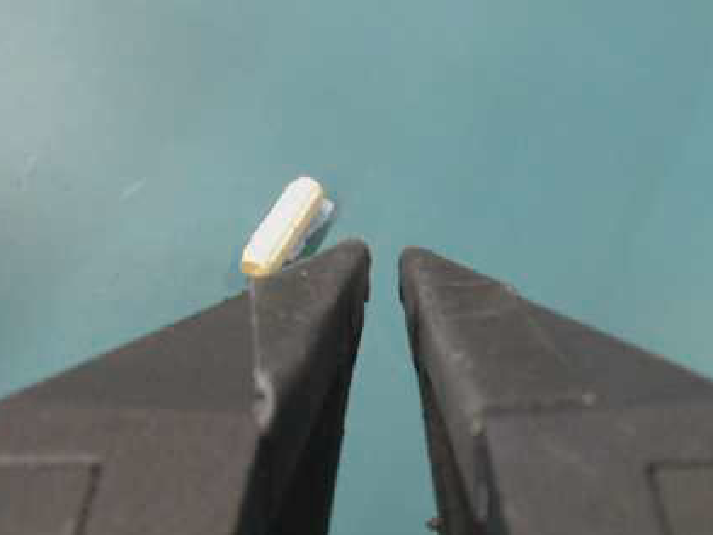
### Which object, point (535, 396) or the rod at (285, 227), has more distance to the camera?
The rod at (285, 227).

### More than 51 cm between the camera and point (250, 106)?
No.

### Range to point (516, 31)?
28.2 cm.

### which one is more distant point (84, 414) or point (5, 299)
Point (5, 299).

